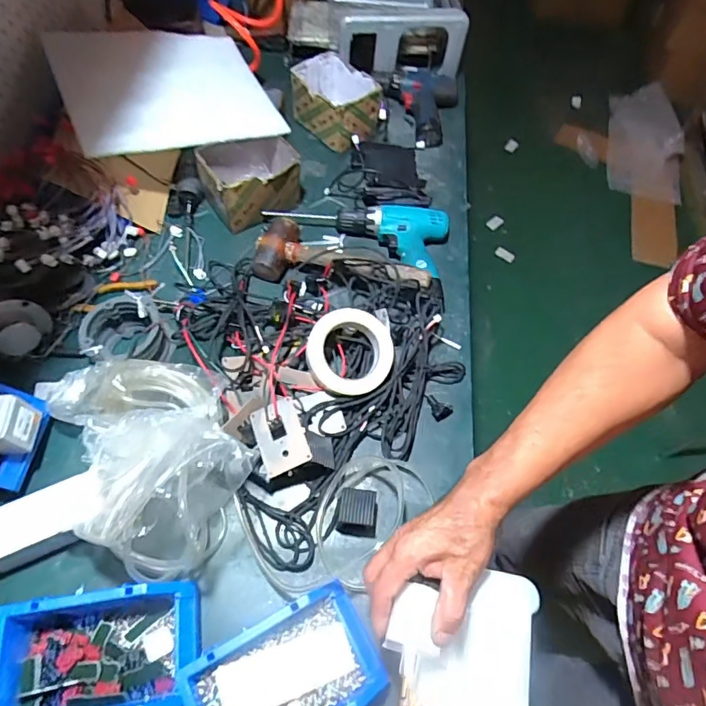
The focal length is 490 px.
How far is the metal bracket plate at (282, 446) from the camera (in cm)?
62.1
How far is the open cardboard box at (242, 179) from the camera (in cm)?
81.7
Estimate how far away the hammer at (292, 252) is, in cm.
76.7
